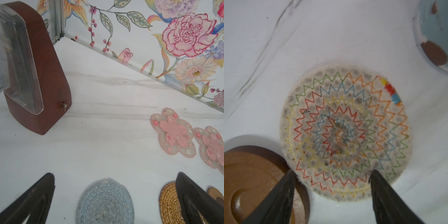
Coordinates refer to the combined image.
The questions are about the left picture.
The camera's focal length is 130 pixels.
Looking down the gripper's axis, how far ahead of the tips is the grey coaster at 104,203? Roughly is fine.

The approach depth from the fingertips to the grey coaster at 104,203 is about 0.08 meters.

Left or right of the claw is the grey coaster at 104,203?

Aligning the TCP with the grey coaster at 104,203 requires a shift to the left.

